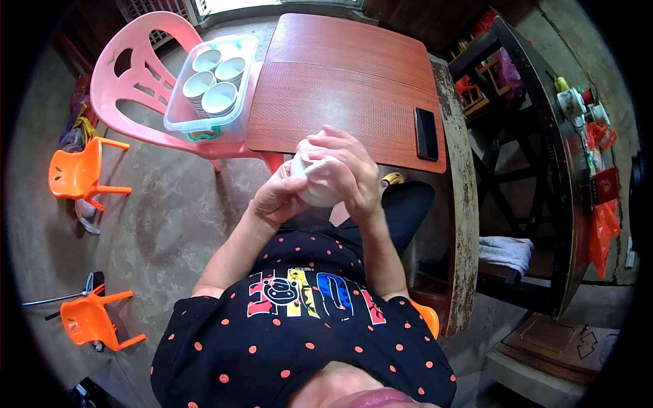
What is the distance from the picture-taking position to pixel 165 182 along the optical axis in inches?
35.78

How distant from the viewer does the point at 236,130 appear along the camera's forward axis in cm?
52.5

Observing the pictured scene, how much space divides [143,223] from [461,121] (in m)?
1.632

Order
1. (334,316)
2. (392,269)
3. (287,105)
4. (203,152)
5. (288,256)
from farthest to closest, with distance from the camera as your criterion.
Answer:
(203,152), (287,105), (288,256), (392,269), (334,316)

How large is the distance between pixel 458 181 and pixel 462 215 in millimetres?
115

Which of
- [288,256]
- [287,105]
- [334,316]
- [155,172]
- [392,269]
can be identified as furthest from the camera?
[155,172]

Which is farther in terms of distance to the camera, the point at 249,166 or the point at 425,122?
the point at 249,166

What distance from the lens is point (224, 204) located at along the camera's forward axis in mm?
972

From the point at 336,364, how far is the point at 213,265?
274 millimetres

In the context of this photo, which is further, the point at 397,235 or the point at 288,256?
the point at 397,235

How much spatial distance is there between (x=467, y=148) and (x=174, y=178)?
1.402 m

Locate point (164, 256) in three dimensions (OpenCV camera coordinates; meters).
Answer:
(-0.887, 0.294, 0.865)

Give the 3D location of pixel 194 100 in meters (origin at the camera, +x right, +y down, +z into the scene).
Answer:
(-0.362, -0.278, 0.437)

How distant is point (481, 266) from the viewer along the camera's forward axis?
68.3cm

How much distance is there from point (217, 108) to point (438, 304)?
94.5cm

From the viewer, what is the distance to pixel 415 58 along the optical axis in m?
0.596

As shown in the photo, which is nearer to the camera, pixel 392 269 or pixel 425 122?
pixel 392 269

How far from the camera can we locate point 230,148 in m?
0.593

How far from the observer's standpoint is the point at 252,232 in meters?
0.322

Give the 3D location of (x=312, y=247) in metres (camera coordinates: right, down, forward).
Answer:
(-0.030, 0.094, 0.430)

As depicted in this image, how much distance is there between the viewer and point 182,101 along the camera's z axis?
0.502m

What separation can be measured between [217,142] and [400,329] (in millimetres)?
666

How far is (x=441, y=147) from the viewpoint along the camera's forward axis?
571 mm
